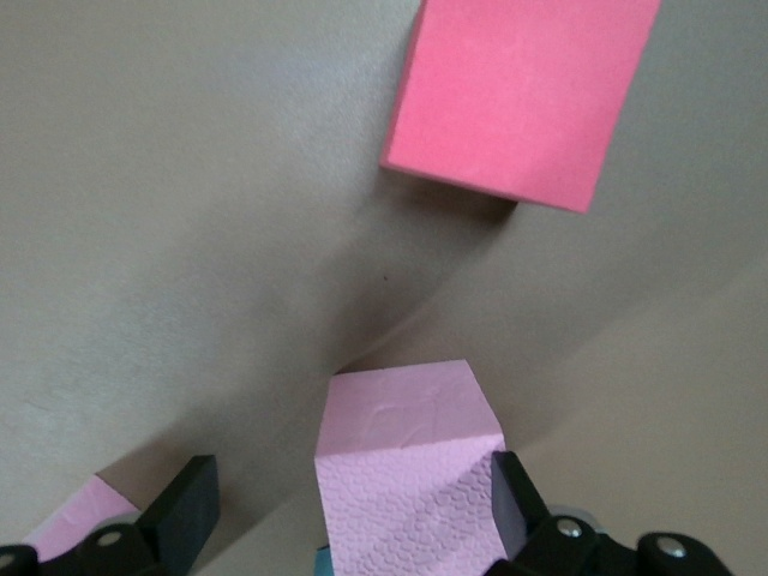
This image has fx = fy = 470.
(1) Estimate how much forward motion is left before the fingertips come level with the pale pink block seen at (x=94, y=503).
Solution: 43 mm
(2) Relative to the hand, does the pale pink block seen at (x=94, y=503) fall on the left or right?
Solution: left
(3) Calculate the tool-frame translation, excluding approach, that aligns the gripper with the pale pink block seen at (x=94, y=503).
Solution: left: 123 mm; down: 43 mm
